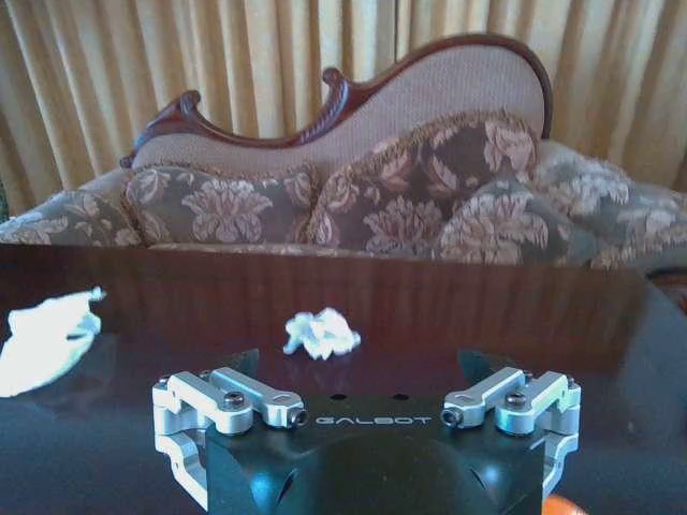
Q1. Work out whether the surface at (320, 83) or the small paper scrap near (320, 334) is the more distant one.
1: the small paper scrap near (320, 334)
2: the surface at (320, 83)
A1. 2

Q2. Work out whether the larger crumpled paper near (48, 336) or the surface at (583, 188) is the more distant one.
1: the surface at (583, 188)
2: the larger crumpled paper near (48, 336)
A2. 1

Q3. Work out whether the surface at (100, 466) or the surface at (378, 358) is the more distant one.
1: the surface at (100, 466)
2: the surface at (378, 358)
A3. 2

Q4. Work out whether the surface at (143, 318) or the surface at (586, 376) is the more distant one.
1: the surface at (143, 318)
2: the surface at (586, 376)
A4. 1

